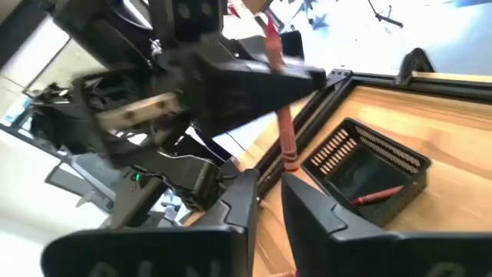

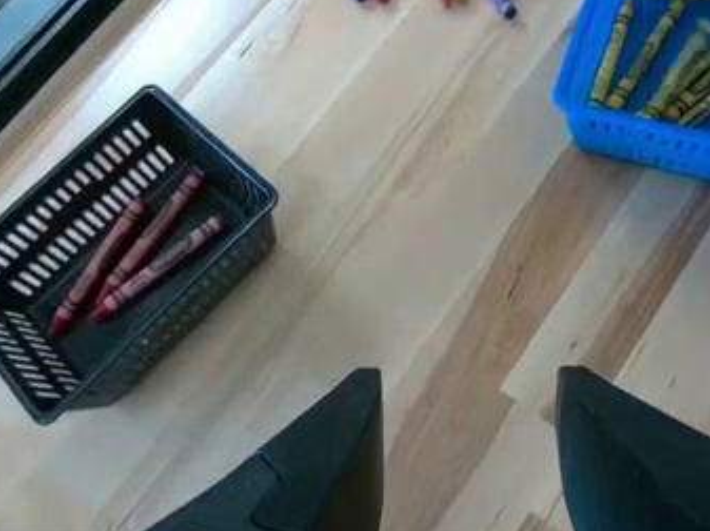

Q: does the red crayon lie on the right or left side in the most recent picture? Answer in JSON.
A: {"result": "left"}
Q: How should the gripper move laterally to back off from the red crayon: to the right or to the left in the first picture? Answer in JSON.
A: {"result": "left"}
